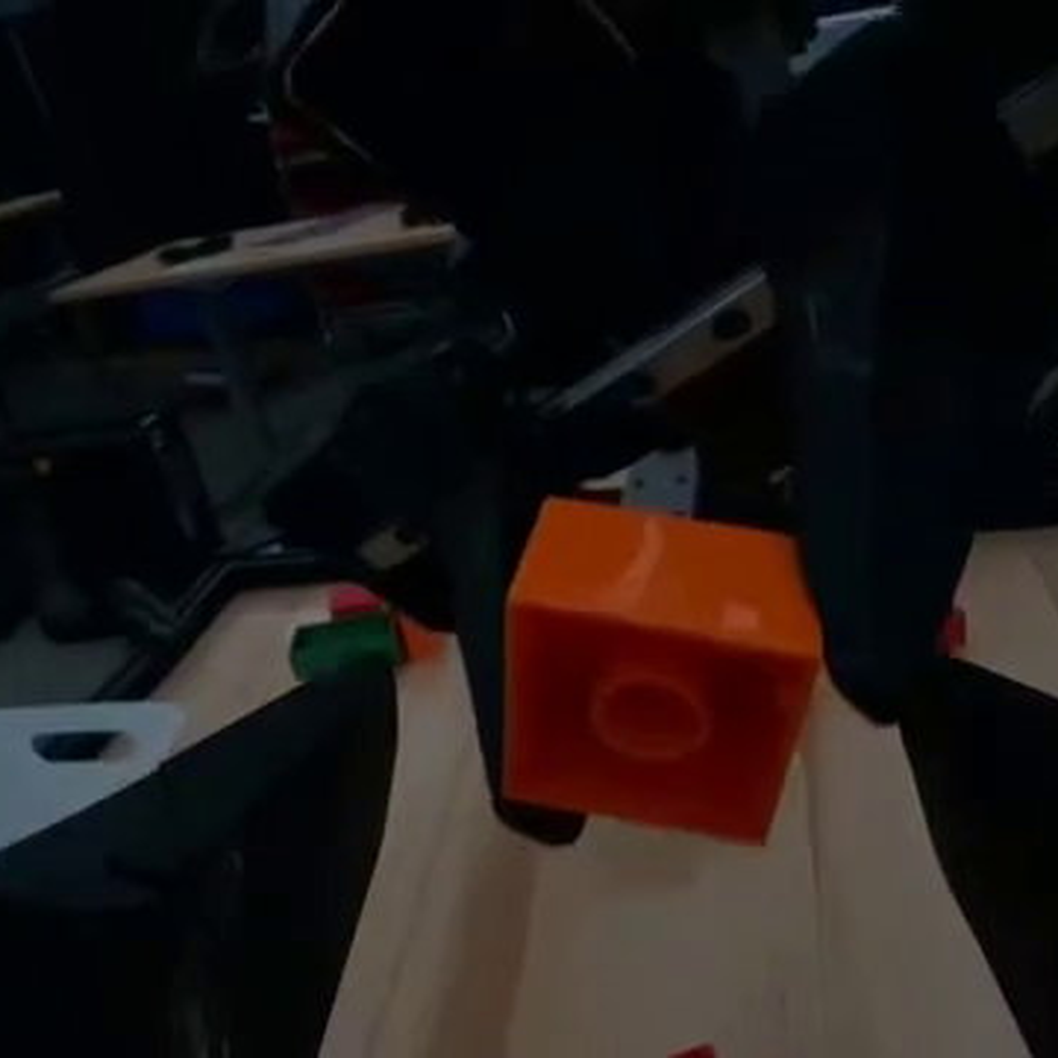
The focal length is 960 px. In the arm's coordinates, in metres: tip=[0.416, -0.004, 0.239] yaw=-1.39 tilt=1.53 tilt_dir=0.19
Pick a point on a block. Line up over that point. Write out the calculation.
Block: at (662, 677)
Going straight down, the gripper lands at: (667, 703)
Offset right in the picture ≈ 0.000 m
Offset up in the picture ≈ -0.011 m (measured parallel to the ground, though from here the point appears above the landing spot)
Picture right, in the arm's axes = (cos(yaw), sin(yaw)) = (cos(-1.39), sin(-1.39)) = (0.180, -0.984)
Picture up, in the arm's axes = (-sin(yaw), cos(yaw)) = (0.984, 0.180)
Move = offset right × picture right + offset up × picture up = 0.000 × (0.180, -0.984) + (-0.011) × (0.984, 0.180) = (-0.011, -0.002) m
Goal = tip + move = (0.416, -0.004) + (-0.011, -0.002) = (0.405, -0.006) m
Distance to move = √((-0.011)² + (-0.002)²) = 0.011 m
Lined up before the move (within 0.02 m)? 0.011 < 0.02, so yes
